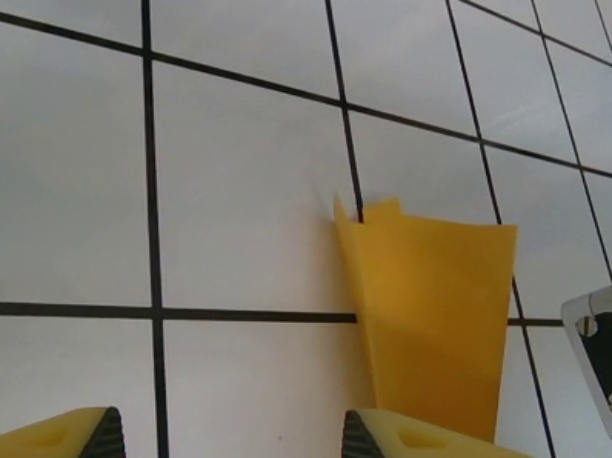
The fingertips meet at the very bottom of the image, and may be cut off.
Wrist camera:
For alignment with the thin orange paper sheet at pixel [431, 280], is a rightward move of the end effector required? Yes
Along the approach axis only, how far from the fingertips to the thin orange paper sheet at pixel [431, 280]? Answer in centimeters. Something like 15.1 cm.
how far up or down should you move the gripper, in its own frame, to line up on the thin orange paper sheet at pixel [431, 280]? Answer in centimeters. It's 6.7 cm down in the gripper's frame.
